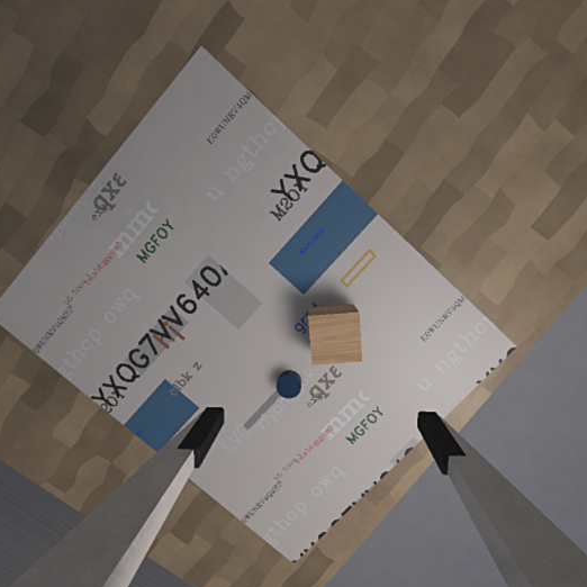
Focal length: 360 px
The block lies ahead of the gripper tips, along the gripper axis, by 0.160 m.
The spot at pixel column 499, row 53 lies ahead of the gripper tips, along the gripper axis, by 0.208 m.
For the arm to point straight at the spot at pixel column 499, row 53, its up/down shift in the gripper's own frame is 0.247 m up.
